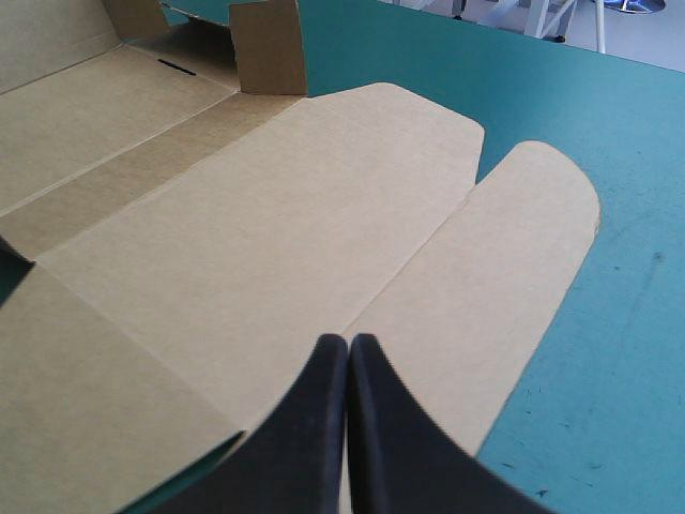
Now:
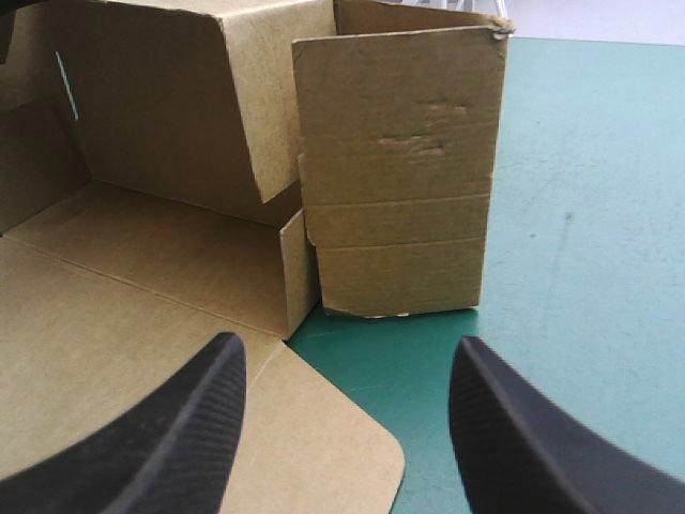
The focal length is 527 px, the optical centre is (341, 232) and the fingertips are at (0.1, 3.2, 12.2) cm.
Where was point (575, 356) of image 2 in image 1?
[642, 399]
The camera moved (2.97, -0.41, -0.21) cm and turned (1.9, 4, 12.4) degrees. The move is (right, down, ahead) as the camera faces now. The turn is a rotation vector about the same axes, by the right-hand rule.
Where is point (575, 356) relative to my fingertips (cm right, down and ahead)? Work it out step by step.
Same point in image 1: (642, 399)
Lens distortion: small
With the camera's turn undone = (642, 399) rotated by (-1.9, -4, -12.4) degrees = (627, 349)
Parallax in x = 627 − 575 = 52 px
Pixels from centre = 627 − 341 = 286 px
Depth = (focal length × move right − pixels from centre × move ahead) ÷ parallax = (527 × 2.97 − 286 × (-0.21)) ÷ 52 = (1565.19 − (-60.06)) ÷ 52 = 1625.25 ÷ 52 = 31.3 cm
Right of the camera ≈ 13.7 cm
Down from the camera ≈ 7.3 cm
From the fingertips = (right, down, depth) − fingertips = (13.7, 7.3, 31.3) − (0.1, 3.2, 12.2) = (13.6, 4.1, 19.1) cm
If I closed now, would that point be between the fingertips? no
